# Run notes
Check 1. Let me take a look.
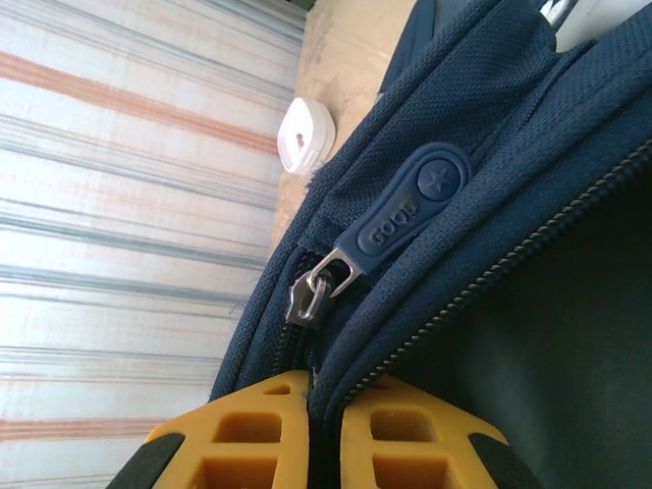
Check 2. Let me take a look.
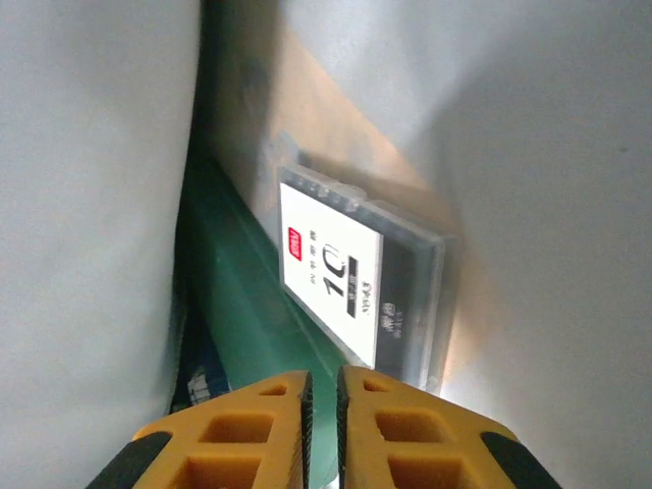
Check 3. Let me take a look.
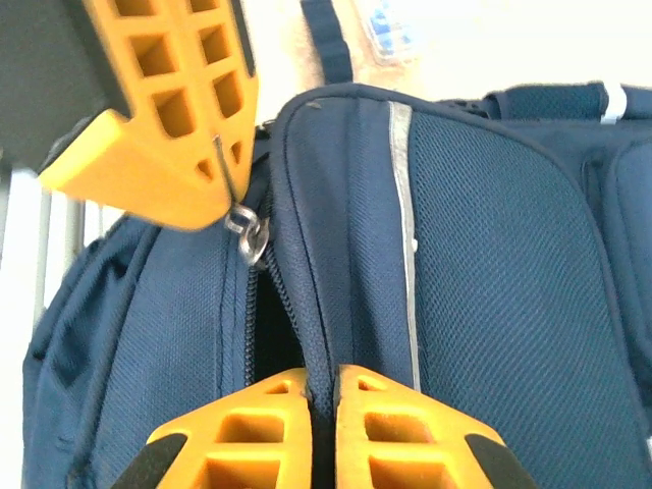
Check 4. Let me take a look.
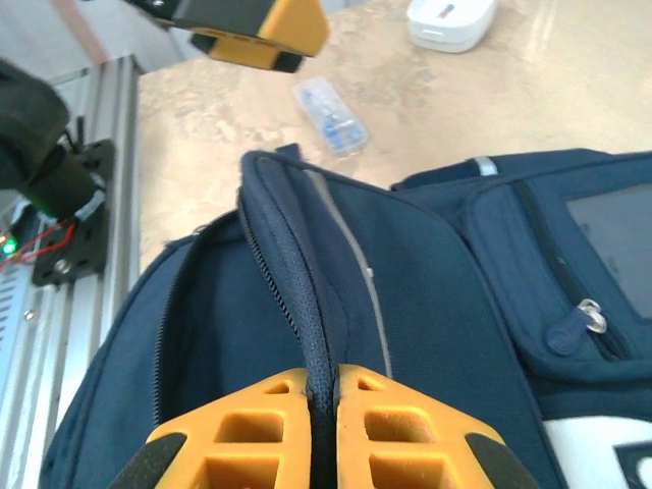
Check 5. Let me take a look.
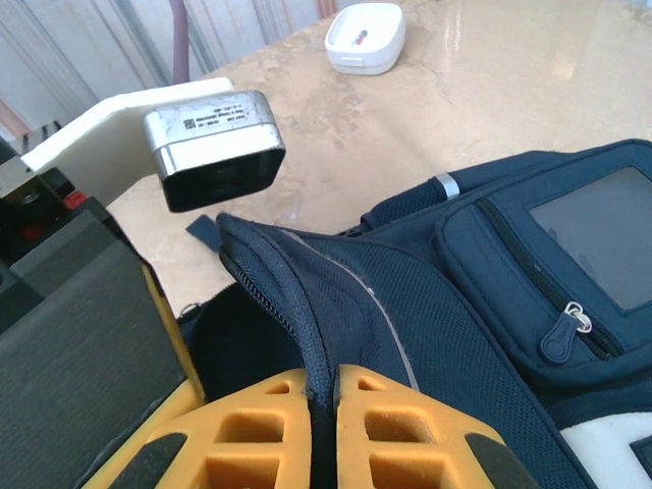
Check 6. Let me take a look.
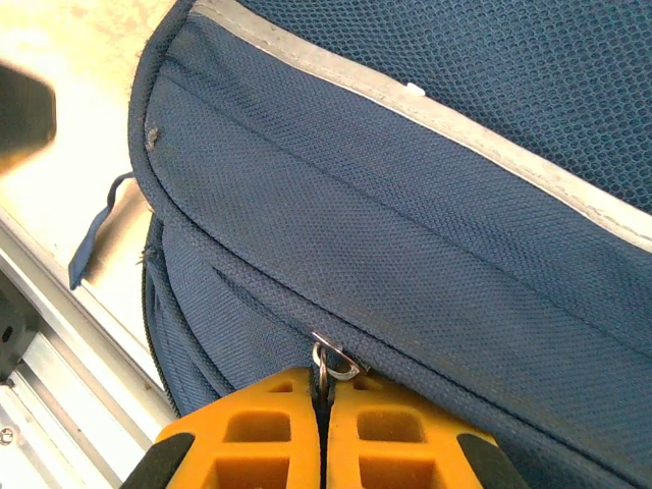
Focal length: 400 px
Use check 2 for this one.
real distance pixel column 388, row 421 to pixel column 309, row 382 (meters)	0.021
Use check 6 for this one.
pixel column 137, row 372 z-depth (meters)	0.229
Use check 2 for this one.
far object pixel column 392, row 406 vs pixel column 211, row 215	pixel column 211, row 215
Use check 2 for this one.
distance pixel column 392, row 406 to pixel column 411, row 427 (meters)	0.005
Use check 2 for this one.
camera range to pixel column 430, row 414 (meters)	0.070
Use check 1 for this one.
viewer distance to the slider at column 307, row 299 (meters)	0.084
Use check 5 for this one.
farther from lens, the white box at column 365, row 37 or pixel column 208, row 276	white box at column 365, row 37
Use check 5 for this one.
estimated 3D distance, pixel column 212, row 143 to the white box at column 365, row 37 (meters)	0.448
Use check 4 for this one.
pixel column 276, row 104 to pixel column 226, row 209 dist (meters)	0.165
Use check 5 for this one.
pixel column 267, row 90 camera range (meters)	0.540
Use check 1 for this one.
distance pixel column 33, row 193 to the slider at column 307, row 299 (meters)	0.662
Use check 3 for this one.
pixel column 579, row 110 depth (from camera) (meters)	0.234
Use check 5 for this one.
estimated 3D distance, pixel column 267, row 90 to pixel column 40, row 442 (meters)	0.526
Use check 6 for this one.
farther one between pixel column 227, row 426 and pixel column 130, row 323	pixel column 130, row 323
